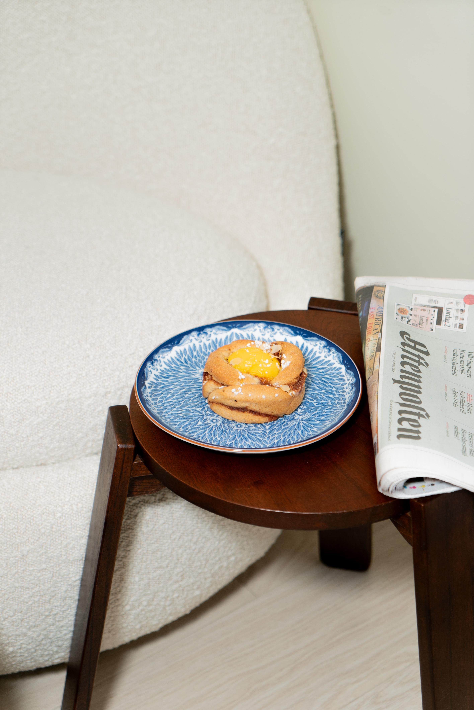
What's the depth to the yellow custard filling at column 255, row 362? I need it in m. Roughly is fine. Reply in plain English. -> Roughly 0.84 m from the viewpoint.
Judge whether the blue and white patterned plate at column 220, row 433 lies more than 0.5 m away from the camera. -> yes
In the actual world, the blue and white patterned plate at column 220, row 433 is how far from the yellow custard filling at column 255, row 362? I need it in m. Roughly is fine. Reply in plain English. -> Best guess: 0.09 m.
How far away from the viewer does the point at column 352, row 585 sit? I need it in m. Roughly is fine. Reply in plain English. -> Roughly 1.18 m from the viewpoint.
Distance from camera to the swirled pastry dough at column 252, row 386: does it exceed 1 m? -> no
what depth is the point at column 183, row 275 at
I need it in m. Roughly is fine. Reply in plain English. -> It's 1.14 m away.
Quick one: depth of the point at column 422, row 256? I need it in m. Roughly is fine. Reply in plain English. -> Roughly 1.26 m.
